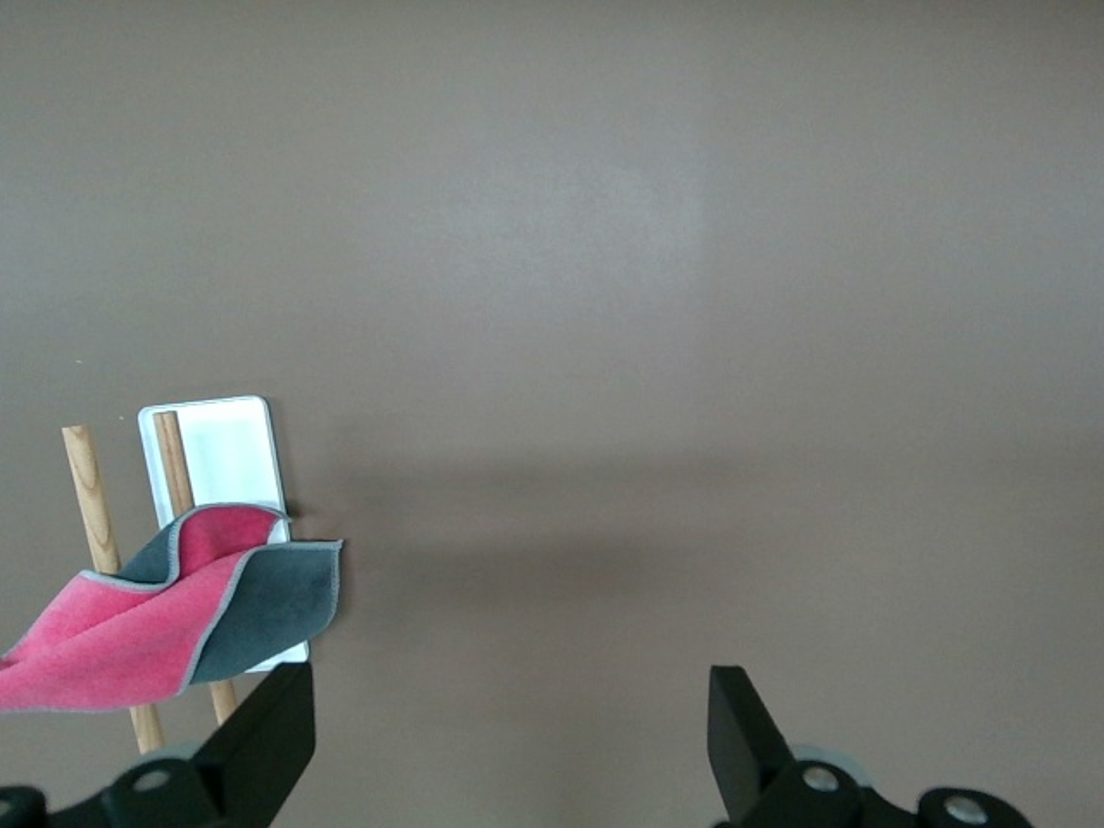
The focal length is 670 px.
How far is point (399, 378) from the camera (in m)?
0.550
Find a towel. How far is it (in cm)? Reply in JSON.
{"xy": [213, 599], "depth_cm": 45.8}
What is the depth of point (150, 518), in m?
0.570
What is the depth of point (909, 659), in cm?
58.6
